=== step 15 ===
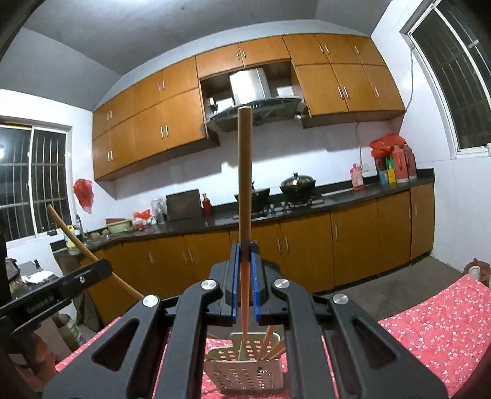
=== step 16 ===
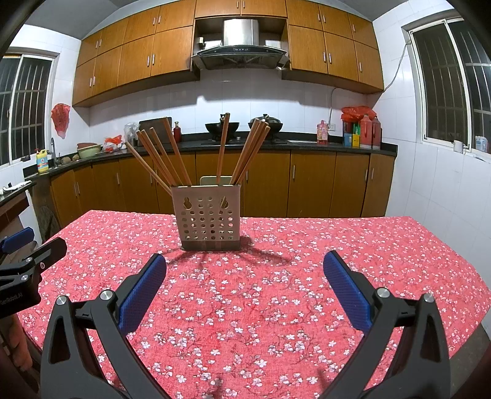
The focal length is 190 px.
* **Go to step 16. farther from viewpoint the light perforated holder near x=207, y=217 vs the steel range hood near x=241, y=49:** the steel range hood
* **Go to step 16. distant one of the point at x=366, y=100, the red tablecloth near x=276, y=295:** the point at x=366, y=100
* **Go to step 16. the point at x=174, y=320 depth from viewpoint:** 22 cm
